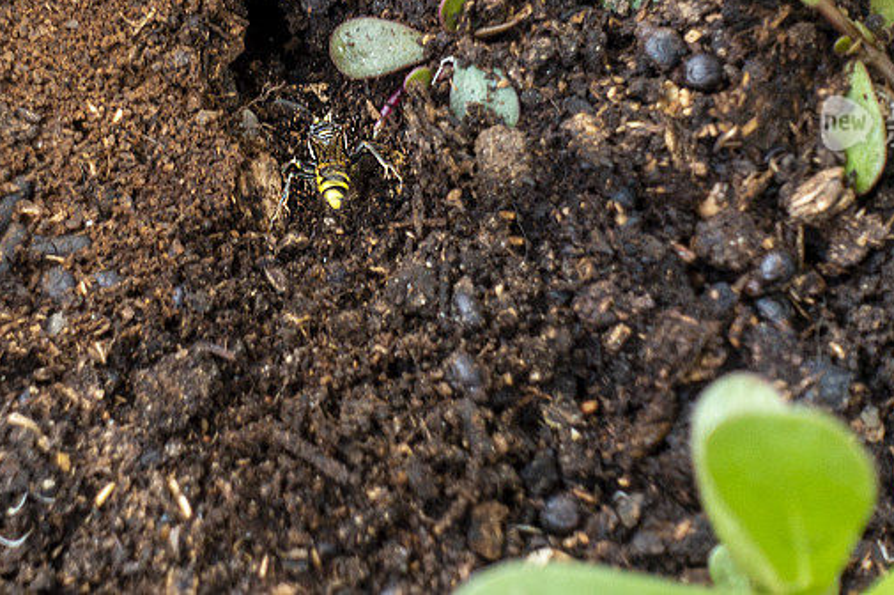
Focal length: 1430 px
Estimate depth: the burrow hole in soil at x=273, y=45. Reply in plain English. About 213 millimeters from the camera.
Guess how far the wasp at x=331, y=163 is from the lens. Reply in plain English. Around 198 millimeters.
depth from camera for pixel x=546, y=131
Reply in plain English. The depth is 183 millimeters.
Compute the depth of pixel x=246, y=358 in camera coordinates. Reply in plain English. Close to 172 millimeters.
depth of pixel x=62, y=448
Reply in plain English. Roughly 163 millimeters.
